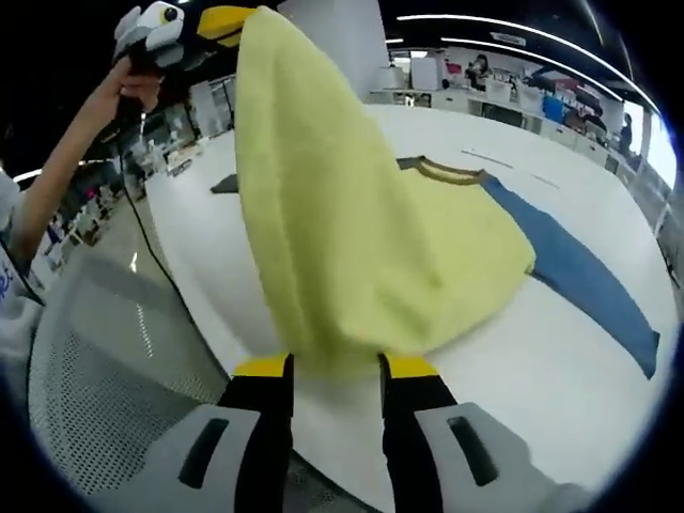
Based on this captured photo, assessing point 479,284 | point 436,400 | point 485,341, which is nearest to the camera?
point 436,400

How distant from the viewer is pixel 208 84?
3.98m

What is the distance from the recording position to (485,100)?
140.7 cm

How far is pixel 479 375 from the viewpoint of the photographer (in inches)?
5.10

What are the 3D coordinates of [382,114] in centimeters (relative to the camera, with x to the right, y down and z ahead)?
(17.9, -58.2, 77.6)

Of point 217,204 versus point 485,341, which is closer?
point 485,341

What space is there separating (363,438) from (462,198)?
311 mm

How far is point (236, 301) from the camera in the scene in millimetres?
223

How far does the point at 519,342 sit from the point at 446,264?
0.339 feet

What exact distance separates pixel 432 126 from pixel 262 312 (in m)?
0.71

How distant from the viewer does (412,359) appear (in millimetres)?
96

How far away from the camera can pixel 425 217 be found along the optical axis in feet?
0.85

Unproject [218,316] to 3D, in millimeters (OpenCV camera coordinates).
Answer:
(-127, 63, 212)

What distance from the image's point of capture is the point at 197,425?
0.05 meters

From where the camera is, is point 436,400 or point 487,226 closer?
point 436,400

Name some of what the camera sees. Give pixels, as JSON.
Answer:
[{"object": "white worktop", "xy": [555, 395]}, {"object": "yellow garment", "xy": [353, 235]}]

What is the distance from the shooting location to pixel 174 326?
214 millimetres

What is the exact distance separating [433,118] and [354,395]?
35.40 inches
